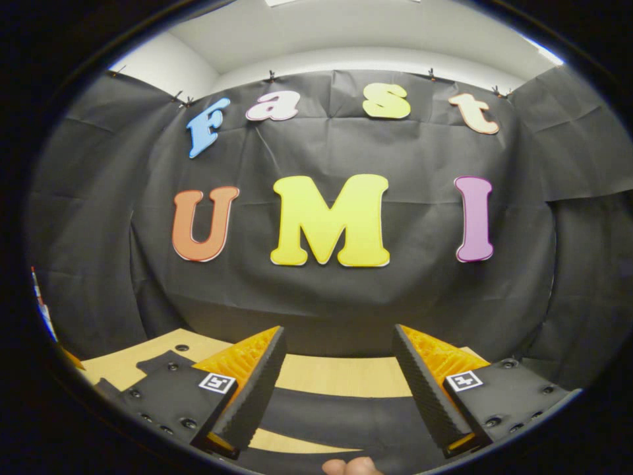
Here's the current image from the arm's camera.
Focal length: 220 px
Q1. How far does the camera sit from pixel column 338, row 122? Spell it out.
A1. seventy-seven centimetres

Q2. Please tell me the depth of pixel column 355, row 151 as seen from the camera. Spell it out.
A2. seventy-two centimetres

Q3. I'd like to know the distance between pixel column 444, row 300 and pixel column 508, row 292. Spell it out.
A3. thirty centimetres

